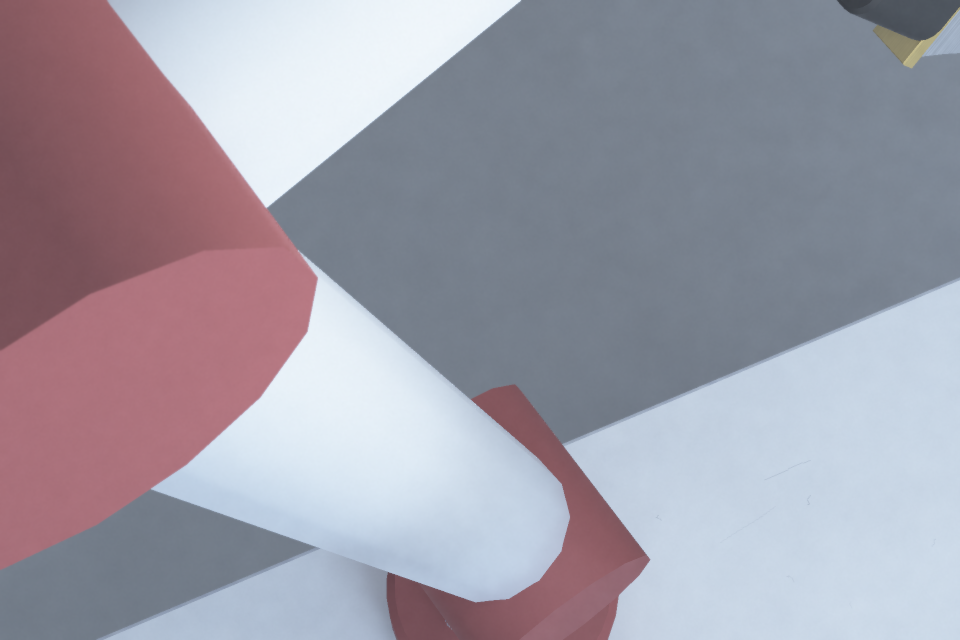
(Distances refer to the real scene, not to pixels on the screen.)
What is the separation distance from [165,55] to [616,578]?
473 mm

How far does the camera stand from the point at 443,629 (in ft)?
2.75

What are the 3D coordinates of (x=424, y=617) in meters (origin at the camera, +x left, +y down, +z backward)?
(0.026, 0.138, -0.840)

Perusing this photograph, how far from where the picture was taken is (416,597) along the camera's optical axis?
843 mm

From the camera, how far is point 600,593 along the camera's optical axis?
738 millimetres

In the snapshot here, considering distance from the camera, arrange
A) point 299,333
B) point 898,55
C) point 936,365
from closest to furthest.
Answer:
point 299,333 < point 898,55 < point 936,365

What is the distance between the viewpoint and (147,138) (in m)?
0.27

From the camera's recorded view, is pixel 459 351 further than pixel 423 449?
Yes

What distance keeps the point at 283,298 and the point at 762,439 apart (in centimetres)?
64.8

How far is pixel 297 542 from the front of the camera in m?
1.71

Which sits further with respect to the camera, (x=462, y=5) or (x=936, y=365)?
(x=936, y=365)

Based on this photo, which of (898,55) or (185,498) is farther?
(898,55)

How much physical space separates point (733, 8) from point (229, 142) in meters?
1.66

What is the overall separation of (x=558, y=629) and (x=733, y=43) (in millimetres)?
1247

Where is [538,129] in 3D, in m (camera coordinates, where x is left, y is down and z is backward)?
(-0.060, -0.195, -1.863)

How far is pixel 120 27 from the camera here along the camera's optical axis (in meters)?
0.28

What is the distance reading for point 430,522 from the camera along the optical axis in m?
0.52

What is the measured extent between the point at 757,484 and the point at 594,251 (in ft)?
3.04

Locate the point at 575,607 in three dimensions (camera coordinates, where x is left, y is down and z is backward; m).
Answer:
(-0.038, 0.115, -0.727)

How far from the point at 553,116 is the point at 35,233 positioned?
1639mm

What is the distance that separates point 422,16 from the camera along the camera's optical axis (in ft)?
1.21

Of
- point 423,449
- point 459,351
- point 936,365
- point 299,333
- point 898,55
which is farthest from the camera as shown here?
point 459,351

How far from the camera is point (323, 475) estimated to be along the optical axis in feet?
1.38
